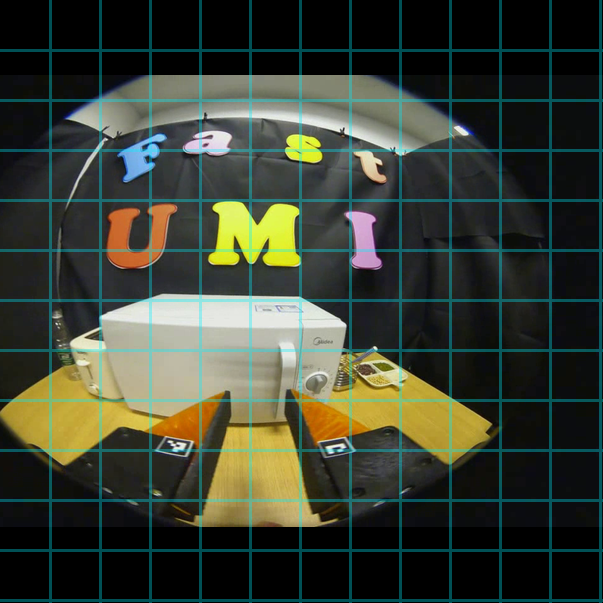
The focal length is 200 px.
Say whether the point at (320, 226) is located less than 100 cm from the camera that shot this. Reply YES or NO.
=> YES.
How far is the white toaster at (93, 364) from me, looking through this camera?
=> 20.6 cm.
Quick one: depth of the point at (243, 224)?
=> 66.1 cm.
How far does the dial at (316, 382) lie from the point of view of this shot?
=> 30.7 cm.
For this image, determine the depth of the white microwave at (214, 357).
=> 25.8 cm.
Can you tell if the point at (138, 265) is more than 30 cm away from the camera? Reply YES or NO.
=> YES.
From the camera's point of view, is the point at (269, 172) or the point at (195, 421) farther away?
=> The point at (269, 172).
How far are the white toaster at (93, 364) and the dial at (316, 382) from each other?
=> 42.7 cm.
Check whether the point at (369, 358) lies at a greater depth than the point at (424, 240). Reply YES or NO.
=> NO.
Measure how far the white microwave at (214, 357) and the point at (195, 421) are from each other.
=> 18.9 cm.
